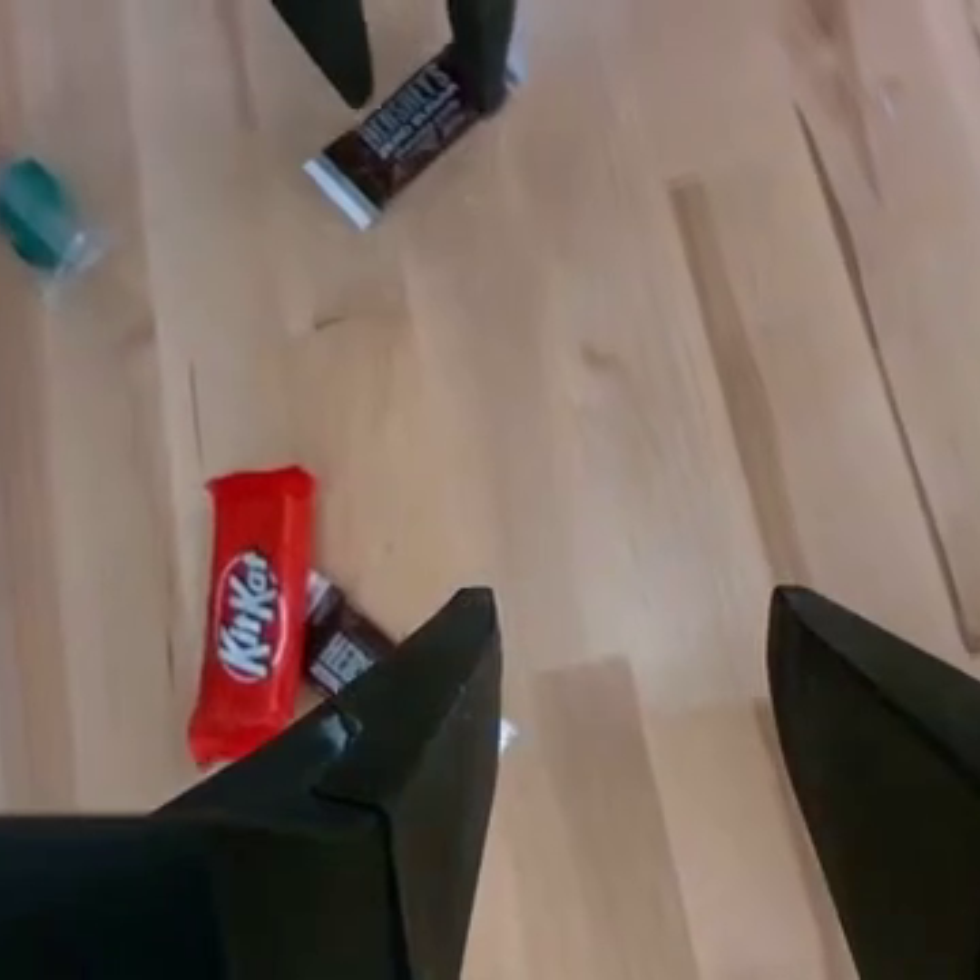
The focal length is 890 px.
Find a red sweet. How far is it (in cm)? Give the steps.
Position in the image: (251, 613)
Opposite edges: (208, 613), (309, 621)
Size in the image = sqrt((309 - 208)^2 + (621 - 613)^2) = 101 px
Actual size: about 3.1 cm
Depth = focal length * actual size / size in the image = 890 * 3.1 / 101 = 27.3 cm
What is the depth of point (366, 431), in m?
0.28
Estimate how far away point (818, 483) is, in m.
0.25
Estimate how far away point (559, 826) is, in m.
0.24
